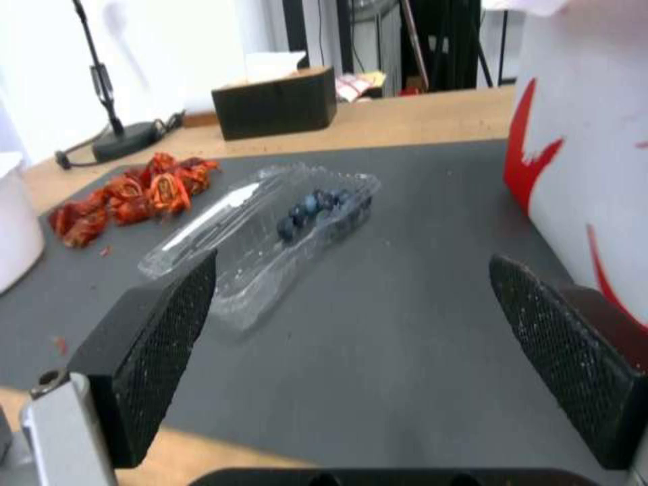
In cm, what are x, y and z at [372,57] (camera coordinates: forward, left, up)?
(163.5, -24.0, 70.8)

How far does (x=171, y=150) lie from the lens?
69.8 cm

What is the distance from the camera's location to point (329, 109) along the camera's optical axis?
629 millimetres

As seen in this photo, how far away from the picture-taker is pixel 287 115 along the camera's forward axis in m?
0.622

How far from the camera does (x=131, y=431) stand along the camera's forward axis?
70mm

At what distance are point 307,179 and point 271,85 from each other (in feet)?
0.887

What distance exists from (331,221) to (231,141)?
0.421 m

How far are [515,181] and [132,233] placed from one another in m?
0.458

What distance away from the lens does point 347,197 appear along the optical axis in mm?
358

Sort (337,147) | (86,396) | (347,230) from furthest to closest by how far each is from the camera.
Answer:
(337,147), (347,230), (86,396)

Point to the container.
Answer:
(271, 226)

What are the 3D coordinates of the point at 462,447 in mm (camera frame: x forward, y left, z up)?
(181, -77, -85)

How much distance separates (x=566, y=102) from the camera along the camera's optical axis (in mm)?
213

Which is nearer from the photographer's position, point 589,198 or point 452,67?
point 589,198

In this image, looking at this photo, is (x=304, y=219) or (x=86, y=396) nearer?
(x=86, y=396)

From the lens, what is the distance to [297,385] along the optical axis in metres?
0.226

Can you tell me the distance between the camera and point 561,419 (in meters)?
0.183

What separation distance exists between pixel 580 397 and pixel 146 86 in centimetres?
101.7
